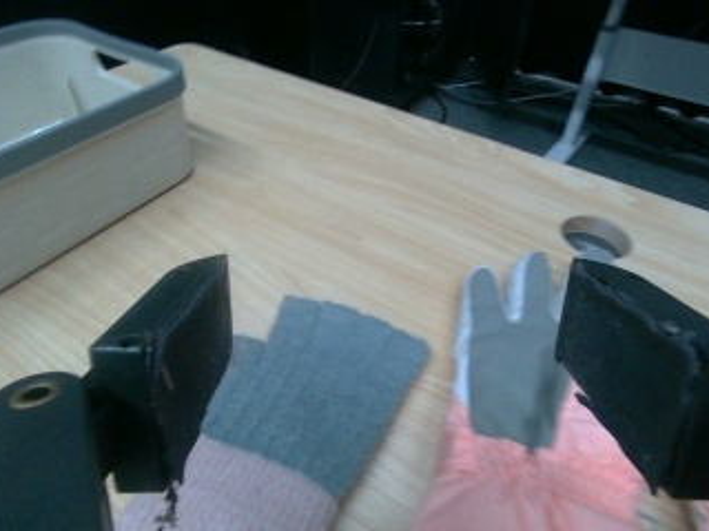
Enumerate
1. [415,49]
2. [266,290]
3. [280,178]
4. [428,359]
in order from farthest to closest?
1. [415,49]
2. [280,178]
3. [266,290]
4. [428,359]

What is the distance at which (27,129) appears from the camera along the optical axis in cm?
44.1

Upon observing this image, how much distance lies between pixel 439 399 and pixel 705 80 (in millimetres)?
1477

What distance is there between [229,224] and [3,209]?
0.456 ft

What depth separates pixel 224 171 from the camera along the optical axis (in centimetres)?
41.0

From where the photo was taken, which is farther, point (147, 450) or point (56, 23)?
point (56, 23)

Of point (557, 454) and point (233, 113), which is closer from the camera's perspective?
point (557, 454)

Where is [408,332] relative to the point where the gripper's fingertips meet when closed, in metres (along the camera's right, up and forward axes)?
(0.025, -0.034, 0.178)

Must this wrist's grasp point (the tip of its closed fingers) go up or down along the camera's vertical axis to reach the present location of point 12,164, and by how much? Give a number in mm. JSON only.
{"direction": "up", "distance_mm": 64}

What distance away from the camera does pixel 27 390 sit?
0.203ft

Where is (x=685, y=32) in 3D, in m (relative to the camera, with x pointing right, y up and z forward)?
(0.959, 0.678, 1.399)

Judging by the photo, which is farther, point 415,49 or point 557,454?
point 415,49

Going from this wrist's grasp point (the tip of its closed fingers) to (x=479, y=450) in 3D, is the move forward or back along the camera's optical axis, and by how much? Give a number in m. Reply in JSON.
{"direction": "forward", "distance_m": 0.092}

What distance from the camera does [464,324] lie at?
26.9 centimetres

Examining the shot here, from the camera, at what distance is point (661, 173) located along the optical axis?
151.9 centimetres

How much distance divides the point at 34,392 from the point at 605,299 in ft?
0.289

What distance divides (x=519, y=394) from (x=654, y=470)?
15.6 centimetres

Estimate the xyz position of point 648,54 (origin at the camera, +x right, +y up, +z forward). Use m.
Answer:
(0.811, 0.585, 1.332)

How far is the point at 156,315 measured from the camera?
71mm

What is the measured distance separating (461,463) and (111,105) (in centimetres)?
29.4

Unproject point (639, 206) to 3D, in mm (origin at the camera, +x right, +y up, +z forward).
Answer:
(229, 47, 389)

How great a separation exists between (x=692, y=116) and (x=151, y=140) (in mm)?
2003

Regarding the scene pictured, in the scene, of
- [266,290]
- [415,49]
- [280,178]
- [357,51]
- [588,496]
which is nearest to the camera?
[588,496]

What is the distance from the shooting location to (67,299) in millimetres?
303

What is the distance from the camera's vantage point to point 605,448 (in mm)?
201

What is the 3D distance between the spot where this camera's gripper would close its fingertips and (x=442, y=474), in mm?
126

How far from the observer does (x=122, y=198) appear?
351 millimetres
